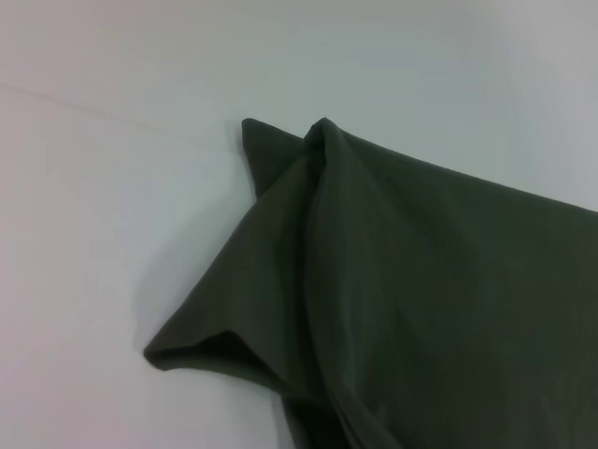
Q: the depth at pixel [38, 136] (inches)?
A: 9.6
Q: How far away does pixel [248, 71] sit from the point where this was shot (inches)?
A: 13.4
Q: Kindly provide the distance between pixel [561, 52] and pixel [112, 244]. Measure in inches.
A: 21.5
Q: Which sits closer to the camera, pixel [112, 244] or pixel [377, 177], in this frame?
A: pixel [112, 244]
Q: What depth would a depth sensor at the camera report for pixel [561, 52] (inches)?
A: 23.6
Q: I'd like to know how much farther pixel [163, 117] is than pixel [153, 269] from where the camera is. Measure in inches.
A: 2.2
